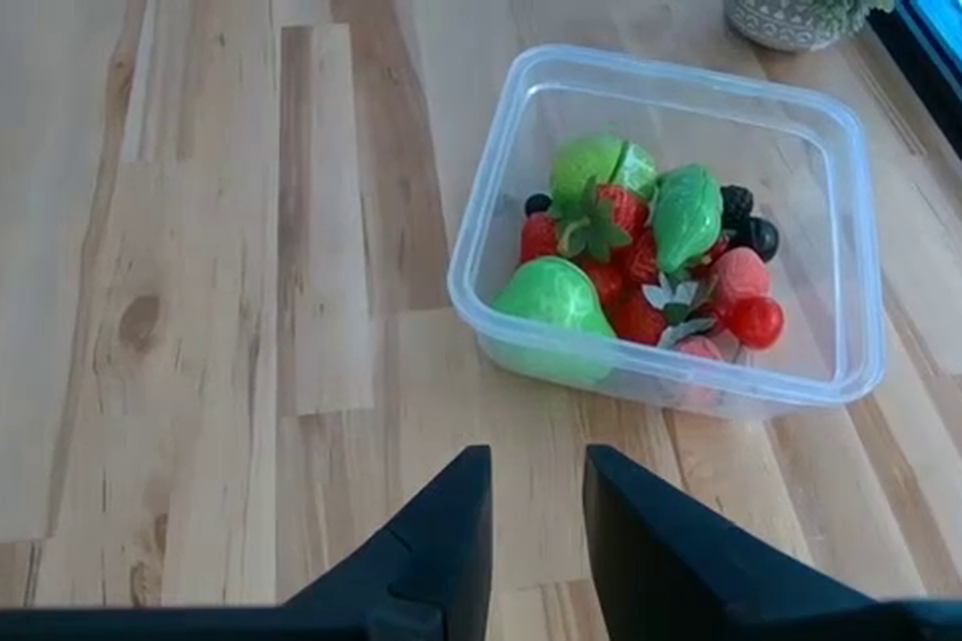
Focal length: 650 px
1. What's the minimum gripper opening that fits around the red berry at 755,316? In cm, please.
2.6 centimetres
2. Depth estimate for the strawberry at 541,226, please. In cm, please.
31.8 centimetres
3. The red berry at 755,316 is how far from the camera? In cm, please.
30.4 centimetres
